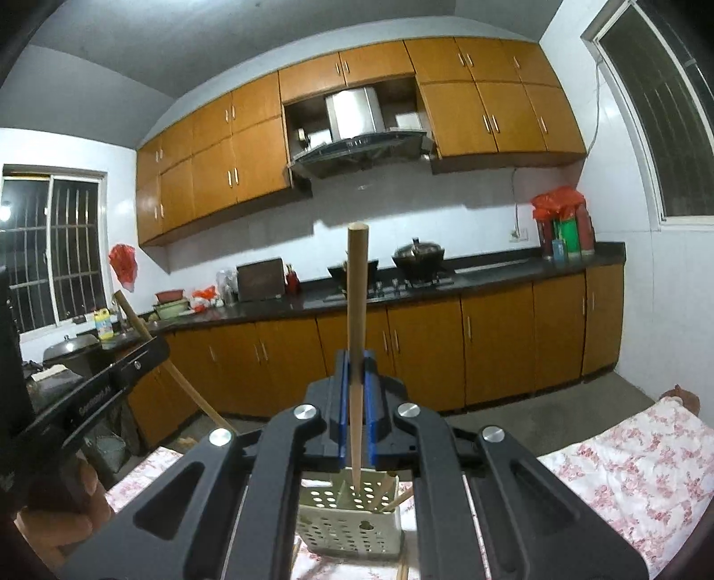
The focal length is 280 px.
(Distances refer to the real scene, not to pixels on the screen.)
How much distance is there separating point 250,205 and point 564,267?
2053 mm

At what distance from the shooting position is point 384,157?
1.658m

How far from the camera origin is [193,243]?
221.1 cm

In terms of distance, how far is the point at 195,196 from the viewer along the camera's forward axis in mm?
1717

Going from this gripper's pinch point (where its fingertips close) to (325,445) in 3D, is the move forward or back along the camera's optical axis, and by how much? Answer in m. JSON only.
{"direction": "back", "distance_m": 0.061}

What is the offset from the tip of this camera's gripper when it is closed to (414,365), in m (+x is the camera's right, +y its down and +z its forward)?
(0.317, 0.362, 1.278)

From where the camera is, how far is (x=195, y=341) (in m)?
1.651

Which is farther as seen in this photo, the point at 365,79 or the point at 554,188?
the point at 554,188

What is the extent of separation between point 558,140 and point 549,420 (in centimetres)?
171.7

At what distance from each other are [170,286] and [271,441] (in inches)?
114.76

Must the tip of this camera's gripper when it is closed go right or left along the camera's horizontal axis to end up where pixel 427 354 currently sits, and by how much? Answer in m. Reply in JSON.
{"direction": "right", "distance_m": 0.380}

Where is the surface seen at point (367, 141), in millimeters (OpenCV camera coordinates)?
(69, -852, 1396)

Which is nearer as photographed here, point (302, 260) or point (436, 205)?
point (436, 205)

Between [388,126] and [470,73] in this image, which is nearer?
[470,73]

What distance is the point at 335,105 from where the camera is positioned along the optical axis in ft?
4.952

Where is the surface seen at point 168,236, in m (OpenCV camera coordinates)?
(-1.617, -0.475, 1.948)

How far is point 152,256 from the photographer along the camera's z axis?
2.102 m

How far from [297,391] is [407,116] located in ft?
6.775

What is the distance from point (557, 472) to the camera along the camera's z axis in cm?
28.1

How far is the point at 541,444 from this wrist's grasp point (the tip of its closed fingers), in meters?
1.408

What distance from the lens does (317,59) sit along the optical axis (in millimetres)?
1400

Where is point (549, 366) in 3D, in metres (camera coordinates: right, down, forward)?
(1.134, 0.444, 1.268)

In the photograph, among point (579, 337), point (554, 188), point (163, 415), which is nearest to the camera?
point (579, 337)

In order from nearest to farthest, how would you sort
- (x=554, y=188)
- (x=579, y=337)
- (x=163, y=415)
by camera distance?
(x=579, y=337) < (x=163, y=415) < (x=554, y=188)

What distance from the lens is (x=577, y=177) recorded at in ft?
4.598

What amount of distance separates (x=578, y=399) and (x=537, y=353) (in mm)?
445

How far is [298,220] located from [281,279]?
1.541 feet
